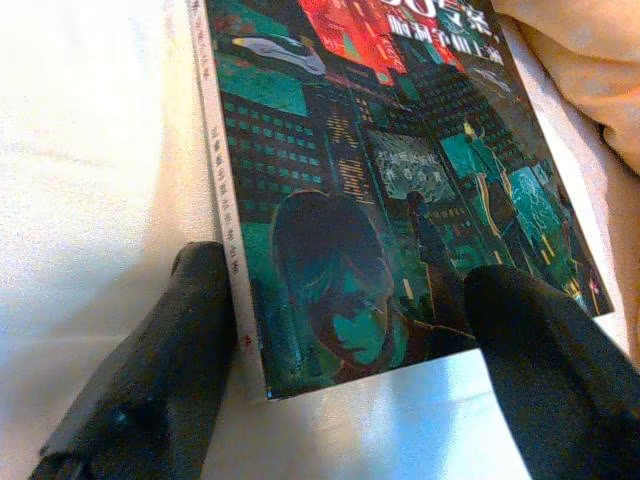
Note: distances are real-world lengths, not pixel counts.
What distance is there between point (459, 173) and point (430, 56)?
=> 5.0 cm
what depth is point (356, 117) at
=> 12.1 cm
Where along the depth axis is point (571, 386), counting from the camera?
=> 6.4 cm
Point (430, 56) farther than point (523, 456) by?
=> 7.6 cm
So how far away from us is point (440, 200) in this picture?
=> 12.8 cm
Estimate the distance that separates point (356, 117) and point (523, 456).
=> 9.3 cm
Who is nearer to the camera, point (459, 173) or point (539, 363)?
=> point (539, 363)
